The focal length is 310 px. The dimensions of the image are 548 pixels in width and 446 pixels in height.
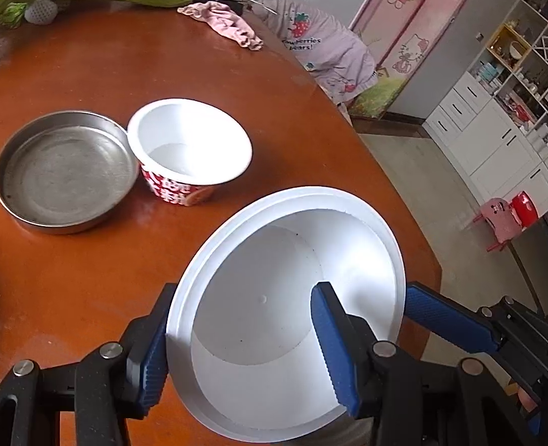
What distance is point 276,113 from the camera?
1.397 ft

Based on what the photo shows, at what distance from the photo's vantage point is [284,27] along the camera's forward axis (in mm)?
1086

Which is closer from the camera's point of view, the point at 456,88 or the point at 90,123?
the point at 90,123

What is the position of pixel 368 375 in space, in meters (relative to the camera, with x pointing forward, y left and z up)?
(0.074, -0.026, -0.041)

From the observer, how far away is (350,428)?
0.184 metres

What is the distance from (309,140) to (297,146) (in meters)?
0.031

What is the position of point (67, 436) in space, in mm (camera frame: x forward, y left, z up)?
(132, 130, -142)

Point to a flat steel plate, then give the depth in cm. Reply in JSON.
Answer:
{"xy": [62, 170], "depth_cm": 23.5}

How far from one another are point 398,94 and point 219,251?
8.427 ft

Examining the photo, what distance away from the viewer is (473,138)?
2.446m

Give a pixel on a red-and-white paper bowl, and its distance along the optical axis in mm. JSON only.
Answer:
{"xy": [194, 154], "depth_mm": 305}

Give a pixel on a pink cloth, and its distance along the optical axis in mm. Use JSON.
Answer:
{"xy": [224, 23], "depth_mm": 514}

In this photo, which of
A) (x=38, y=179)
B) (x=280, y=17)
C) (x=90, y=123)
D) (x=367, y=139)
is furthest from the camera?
(x=367, y=139)

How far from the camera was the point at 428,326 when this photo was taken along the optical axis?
13.0 cm

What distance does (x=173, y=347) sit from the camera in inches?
3.51

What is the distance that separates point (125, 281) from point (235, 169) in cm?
12.6

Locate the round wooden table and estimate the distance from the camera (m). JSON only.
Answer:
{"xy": [103, 69], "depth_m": 0.334}

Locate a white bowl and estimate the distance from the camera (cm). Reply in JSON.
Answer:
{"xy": [254, 311], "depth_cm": 13.6}

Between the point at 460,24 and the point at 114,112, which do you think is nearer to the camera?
the point at 114,112

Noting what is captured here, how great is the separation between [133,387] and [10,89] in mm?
395

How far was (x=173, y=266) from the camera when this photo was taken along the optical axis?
23.8 centimetres

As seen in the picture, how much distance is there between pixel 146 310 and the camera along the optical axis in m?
0.209
